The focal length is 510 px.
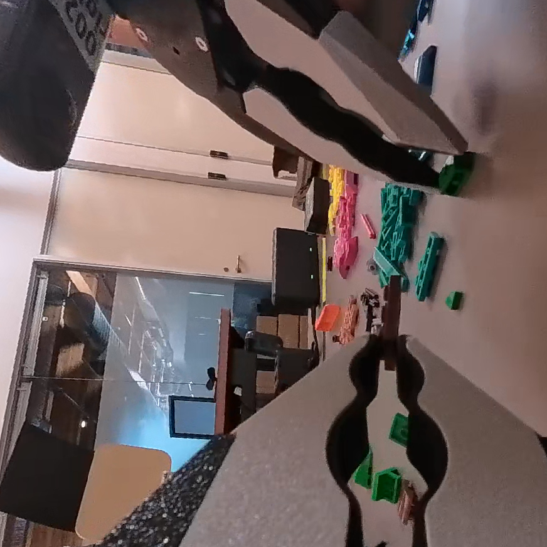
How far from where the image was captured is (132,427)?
13.117ft

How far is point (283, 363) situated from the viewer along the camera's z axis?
636mm

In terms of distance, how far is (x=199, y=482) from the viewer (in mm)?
84

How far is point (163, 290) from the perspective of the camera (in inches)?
180.41

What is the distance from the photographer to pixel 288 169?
831 mm

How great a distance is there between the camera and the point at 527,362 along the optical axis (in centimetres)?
13.9

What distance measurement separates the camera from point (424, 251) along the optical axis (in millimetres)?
254

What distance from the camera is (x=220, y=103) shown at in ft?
0.904
